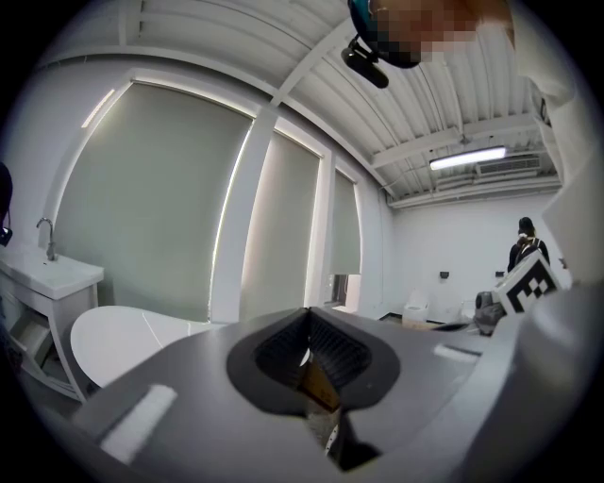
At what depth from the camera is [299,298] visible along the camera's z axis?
1.497m

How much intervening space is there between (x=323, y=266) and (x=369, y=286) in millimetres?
1106

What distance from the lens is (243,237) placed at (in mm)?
1017

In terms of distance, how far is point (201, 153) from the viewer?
0.908 meters

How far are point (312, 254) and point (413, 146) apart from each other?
6.469ft

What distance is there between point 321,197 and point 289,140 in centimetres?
80.0

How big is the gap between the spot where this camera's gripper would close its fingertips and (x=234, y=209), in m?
1.061

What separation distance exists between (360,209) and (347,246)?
24.33 inches

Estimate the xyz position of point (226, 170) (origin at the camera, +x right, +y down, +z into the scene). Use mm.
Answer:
(-667, -596, 1046)

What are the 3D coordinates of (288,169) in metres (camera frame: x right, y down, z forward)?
(-0.179, -0.783, 1.463)

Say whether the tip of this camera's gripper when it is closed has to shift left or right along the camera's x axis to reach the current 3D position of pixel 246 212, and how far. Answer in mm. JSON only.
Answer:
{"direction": "left", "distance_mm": 454}

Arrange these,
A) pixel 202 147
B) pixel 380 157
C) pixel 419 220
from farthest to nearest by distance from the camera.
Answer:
pixel 419 220 → pixel 380 157 → pixel 202 147

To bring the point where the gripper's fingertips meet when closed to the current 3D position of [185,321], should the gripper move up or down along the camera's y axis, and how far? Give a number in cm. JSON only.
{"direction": "down", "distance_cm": 48.2}

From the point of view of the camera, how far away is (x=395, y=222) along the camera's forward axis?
9.520 feet

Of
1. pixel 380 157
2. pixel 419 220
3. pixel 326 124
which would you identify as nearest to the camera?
pixel 326 124

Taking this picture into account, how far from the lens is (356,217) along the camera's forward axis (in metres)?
2.152

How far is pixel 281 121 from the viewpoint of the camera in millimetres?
1256

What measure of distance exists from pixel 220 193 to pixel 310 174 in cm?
108.6

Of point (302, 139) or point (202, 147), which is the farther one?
point (302, 139)

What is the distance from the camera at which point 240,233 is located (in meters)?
1.004

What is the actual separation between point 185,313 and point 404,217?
3.812 m

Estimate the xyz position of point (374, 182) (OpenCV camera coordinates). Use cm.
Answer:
(128.8, -107.4, 238.0)

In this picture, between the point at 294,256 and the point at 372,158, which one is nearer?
the point at 294,256

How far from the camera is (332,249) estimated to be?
1865 millimetres

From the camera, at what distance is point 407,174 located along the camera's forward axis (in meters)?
2.134

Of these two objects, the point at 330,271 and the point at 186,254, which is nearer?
the point at 186,254

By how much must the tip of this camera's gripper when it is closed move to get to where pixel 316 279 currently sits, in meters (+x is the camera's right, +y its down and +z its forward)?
(0.119, 0.365, 1.360)
